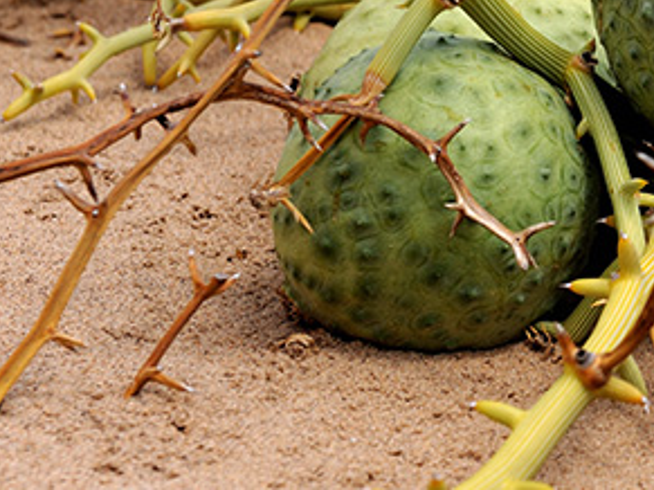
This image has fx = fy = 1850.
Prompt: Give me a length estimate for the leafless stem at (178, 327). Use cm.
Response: 5.7 cm

